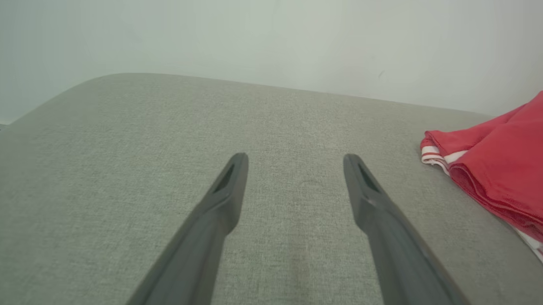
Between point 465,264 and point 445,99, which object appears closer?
point 465,264

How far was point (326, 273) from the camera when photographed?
0.535 feet

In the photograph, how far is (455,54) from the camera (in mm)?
537

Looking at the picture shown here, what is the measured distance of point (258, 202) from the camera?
20.3 cm

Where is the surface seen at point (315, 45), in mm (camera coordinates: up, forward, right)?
(249, 548, 103)

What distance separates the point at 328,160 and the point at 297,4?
0.414 meters

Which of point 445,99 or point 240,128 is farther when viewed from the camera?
point 445,99

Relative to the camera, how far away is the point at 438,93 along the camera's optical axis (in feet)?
1.950

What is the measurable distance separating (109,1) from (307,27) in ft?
1.412

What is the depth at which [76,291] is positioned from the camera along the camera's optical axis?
0.150m

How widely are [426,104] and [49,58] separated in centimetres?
97.3

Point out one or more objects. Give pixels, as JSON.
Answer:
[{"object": "garment", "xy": [527, 172]}]

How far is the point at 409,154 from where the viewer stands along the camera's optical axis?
0.880ft

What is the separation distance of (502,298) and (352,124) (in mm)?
225

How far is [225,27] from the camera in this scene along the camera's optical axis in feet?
1.762

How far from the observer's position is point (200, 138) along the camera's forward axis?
10.52 inches

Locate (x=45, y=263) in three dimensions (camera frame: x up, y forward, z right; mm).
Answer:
(-75, 161, -151)
